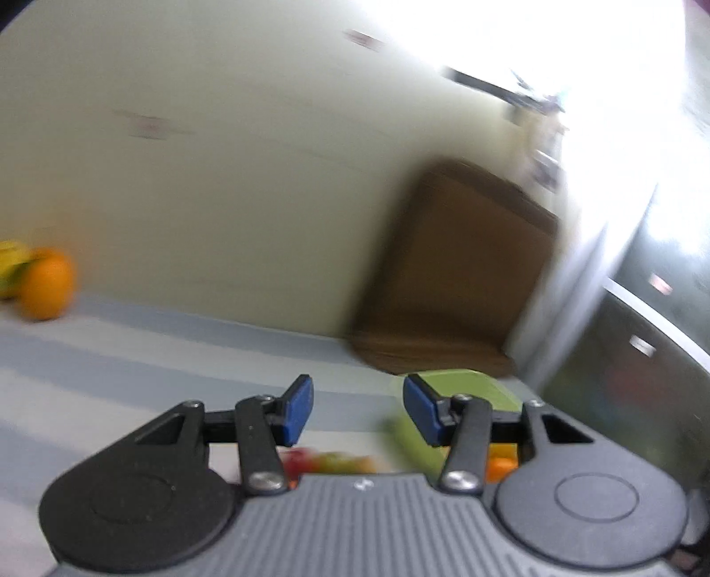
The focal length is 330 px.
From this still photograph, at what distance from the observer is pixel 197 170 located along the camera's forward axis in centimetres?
31.1

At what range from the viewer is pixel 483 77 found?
360 mm

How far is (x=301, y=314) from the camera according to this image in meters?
0.455

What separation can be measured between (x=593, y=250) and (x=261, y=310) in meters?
0.632

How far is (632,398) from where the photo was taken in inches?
17.60

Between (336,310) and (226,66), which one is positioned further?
(336,310)

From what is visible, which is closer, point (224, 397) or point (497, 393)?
point (224, 397)

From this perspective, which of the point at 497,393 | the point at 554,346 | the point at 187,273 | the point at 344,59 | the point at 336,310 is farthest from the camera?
the point at 554,346

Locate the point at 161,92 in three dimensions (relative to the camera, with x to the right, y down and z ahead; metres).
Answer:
(-0.213, -0.226, 0.249)

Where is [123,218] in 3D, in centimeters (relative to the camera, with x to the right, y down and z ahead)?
(-27.6, -9.9, 29.9)

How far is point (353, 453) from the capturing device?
288 mm

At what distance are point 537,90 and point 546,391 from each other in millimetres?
583

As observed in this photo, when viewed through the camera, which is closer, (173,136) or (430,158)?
(173,136)

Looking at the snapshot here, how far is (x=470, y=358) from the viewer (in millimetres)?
569

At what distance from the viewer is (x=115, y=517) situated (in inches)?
1.52

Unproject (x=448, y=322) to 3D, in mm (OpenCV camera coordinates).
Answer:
(145, 30, 546)

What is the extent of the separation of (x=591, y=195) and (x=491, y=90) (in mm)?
360

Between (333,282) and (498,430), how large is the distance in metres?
0.372

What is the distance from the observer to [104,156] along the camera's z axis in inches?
10.02

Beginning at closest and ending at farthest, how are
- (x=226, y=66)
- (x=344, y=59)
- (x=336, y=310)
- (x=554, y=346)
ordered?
1. (x=226, y=66)
2. (x=344, y=59)
3. (x=336, y=310)
4. (x=554, y=346)

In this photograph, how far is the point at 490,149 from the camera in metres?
0.423

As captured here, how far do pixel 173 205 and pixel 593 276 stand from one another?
2.363 ft

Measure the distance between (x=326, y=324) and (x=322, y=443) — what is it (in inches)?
8.60
